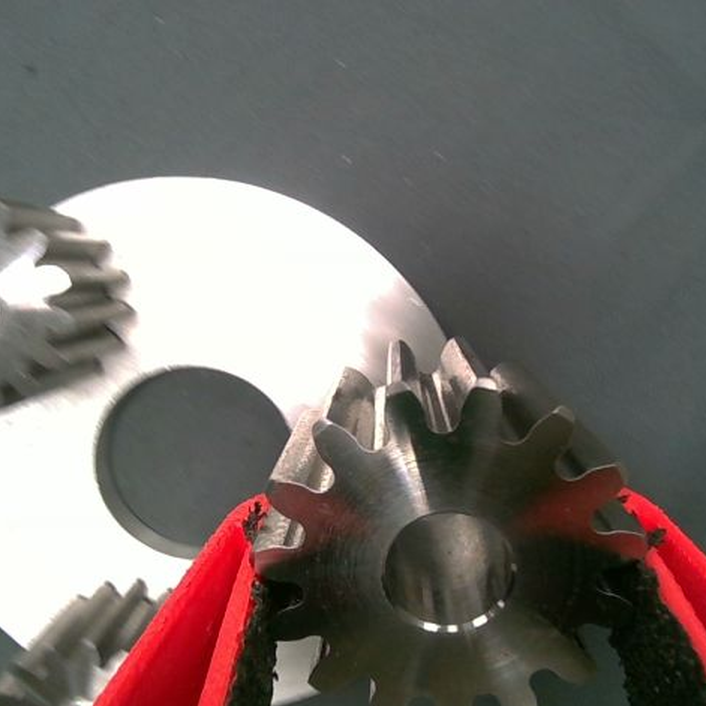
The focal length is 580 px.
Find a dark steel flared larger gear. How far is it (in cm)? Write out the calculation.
Location: (445, 558)
Edge pixels: (281, 460), (601, 624)
Size in pixels = √((601 - 281)² + (624 - 460)²) = 360 px
Physical size ≈ 4.7 cm
Depth = focal length · physical size / size in pixels = 580 · 4.7 / 360 = 7.6 cm
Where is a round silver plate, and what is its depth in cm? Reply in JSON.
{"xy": [255, 288], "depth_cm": 13.6}
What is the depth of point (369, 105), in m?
0.14
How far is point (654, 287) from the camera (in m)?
0.15
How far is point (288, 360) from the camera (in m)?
0.14
